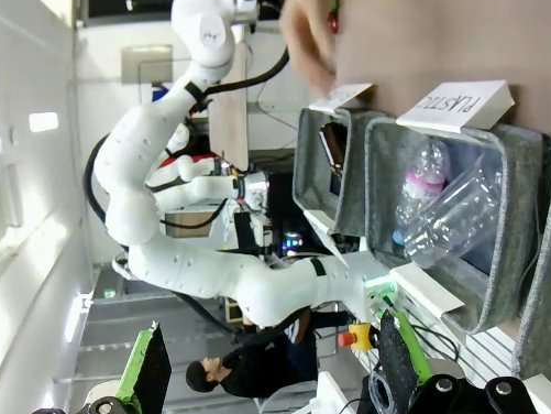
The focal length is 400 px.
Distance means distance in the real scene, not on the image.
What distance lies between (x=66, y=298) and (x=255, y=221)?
2998 mm

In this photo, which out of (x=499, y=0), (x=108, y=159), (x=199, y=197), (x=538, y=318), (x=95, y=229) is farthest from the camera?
(x=95, y=229)

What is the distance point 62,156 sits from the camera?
403.6cm

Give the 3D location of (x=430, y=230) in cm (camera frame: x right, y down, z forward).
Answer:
(22.1, 3.1, 54.0)

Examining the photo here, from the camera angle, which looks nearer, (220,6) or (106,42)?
(220,6)

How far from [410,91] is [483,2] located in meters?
0.202

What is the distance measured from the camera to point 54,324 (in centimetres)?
325.3

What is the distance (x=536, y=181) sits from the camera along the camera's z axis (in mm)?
336

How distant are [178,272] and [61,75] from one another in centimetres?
417.1

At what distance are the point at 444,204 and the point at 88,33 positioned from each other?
489.0cm

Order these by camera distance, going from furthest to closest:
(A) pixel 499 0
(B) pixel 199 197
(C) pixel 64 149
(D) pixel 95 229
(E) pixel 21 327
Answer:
(D) pixel 95 229
(C) pixel 64 149
(E) pixel 21 327
(B) pixel 199 197
(A) pixel 499 0

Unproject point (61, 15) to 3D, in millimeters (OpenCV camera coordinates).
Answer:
(-2451, -2273, 3814)

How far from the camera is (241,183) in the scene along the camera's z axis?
185.7 centimetres

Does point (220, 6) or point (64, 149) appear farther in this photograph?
point (64, 149)

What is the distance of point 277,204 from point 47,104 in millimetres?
3055

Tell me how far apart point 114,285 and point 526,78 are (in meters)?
5.290

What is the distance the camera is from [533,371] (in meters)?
0.317

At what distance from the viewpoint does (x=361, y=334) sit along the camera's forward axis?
101.3 centimetres

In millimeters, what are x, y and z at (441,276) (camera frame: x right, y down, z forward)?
(231, 94, 516)

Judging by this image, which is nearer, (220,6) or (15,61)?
(220,6)

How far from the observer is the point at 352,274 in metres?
0.900

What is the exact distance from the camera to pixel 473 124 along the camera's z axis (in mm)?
377

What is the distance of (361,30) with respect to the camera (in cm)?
70.2
